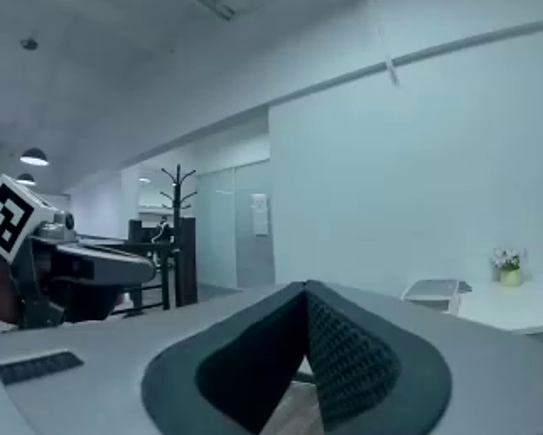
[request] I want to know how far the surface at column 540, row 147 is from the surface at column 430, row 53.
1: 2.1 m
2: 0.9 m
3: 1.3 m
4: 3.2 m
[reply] 2: 0.9 m
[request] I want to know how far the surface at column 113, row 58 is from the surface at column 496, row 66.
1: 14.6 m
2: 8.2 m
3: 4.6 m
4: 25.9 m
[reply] 3: 4.6 m
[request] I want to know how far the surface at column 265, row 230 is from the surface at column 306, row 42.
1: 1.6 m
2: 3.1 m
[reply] 2: 3.1 m
